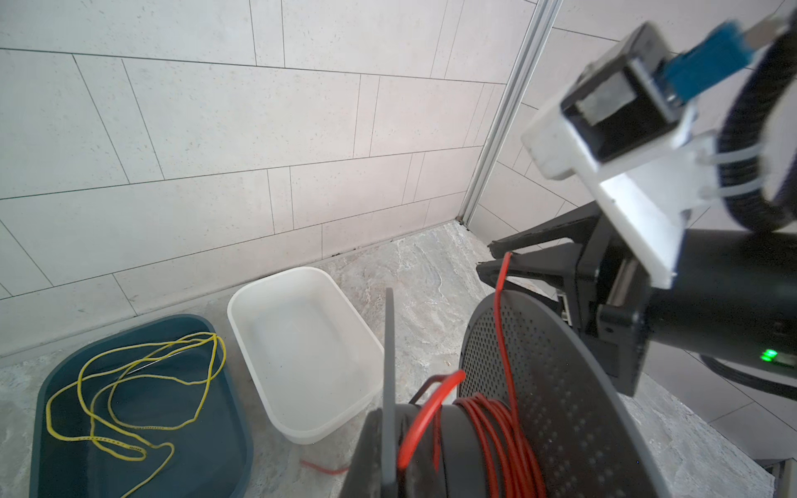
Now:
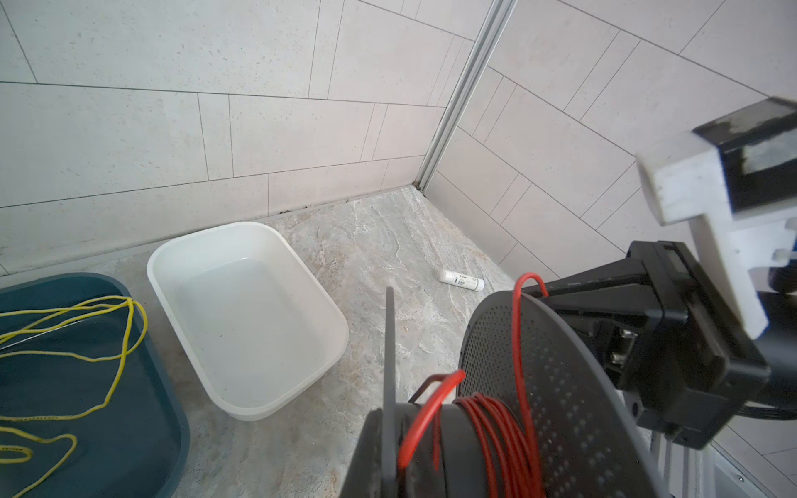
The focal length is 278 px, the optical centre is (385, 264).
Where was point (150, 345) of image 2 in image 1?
[227, 373]
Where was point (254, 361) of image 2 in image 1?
[307, 390]
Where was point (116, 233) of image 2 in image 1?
[207, 280]
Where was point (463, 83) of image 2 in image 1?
[498, 121]
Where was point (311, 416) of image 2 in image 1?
[355, 444]
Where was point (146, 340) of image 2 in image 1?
[224, 368]
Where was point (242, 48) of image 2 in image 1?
[299, 131]
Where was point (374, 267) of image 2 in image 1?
[416, 303]
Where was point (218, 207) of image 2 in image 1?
[282, 254]
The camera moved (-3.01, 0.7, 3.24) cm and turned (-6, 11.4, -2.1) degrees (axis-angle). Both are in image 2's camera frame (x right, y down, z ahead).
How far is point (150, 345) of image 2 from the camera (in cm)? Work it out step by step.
Match in image 1: (227, 373)
Lens distortion: small, but non-square pixels can throw off triangulation
Depth: about 27.1 cm
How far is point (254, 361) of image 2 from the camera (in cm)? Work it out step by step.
Match in image 1: (307, 390)
Lens distortion: small, but non-square pixels can throw off triangulation
Depth: about 35.7 cm
